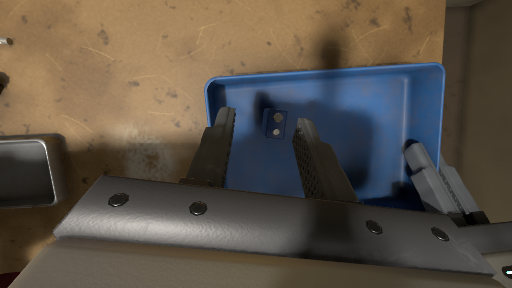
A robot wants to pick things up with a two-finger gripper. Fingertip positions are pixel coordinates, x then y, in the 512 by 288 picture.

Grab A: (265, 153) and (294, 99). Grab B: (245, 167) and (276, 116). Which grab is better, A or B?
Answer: A

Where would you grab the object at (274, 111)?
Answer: [[252, 122], [291, 124]]

